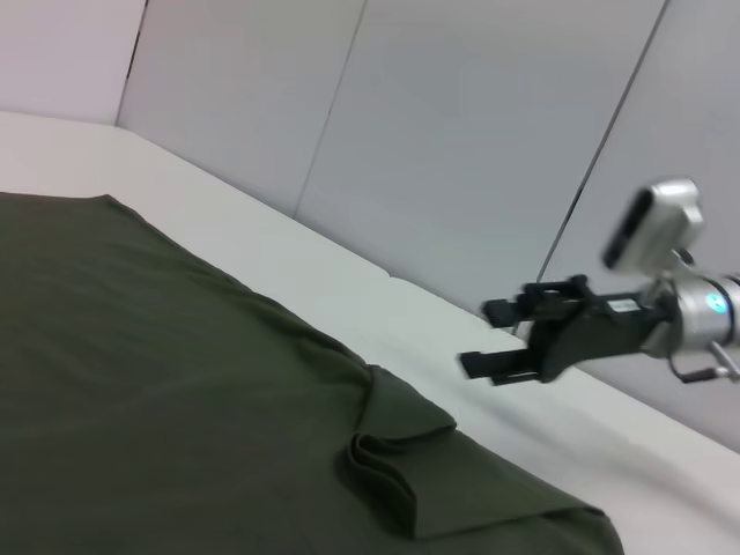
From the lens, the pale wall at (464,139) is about 902 mm away.
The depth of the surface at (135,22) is 1097 mm.
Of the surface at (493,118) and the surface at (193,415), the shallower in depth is the surface at (193,415).
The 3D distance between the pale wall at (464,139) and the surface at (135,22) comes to 561 mm.
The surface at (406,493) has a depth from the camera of 458 mm.
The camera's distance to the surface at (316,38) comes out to 991 mm.
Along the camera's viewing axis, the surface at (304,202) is 1029 mm out.
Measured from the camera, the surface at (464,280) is 922 mm away.
